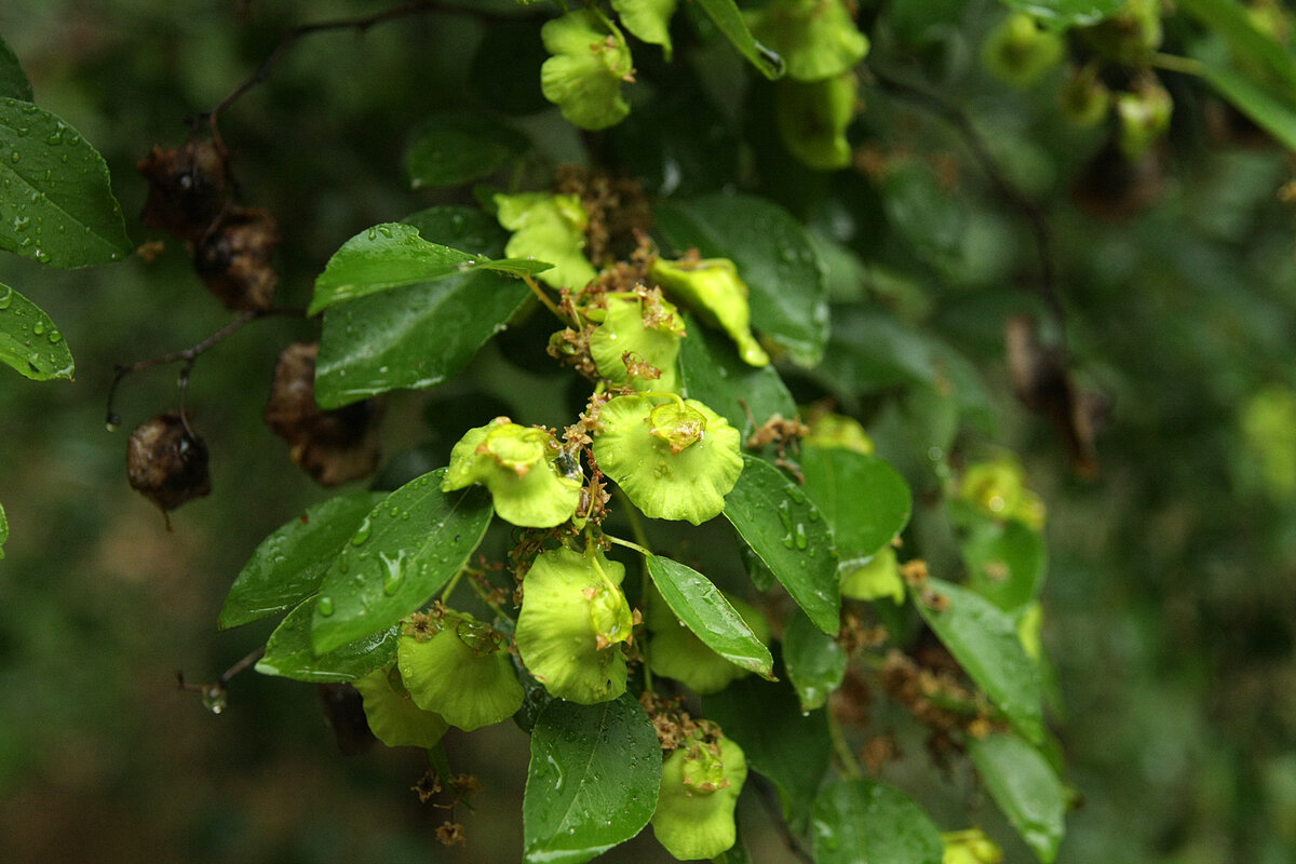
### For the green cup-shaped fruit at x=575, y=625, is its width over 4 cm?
no

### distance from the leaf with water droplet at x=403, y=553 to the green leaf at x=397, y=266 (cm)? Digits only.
3.9

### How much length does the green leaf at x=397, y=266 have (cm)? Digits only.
3.2

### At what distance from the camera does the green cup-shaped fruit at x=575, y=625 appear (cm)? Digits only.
17.1

